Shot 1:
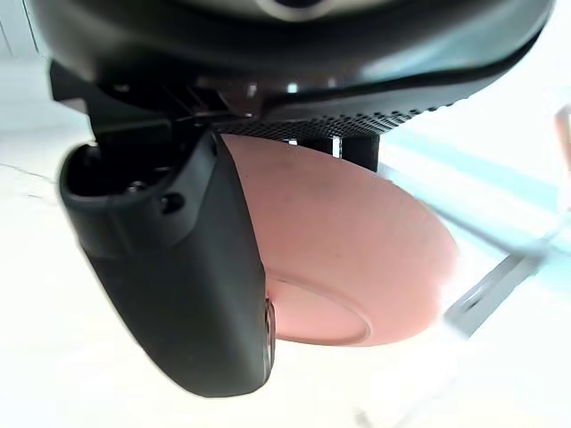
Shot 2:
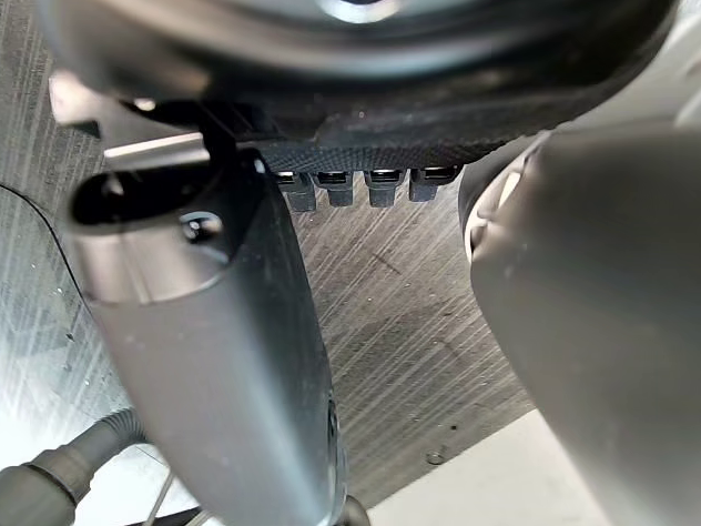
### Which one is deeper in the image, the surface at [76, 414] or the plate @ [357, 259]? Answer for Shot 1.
The surface at [76, 414]

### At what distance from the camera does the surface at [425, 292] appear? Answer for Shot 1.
10.3 cm

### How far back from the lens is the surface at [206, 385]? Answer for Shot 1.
7.5 cm

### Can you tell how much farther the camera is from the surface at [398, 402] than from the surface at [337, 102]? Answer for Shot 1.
40.5 cm

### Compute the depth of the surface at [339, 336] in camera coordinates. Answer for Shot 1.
19.0 cm

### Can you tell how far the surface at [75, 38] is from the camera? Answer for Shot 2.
4.3 cm

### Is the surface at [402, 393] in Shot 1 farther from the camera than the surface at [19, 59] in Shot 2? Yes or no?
No

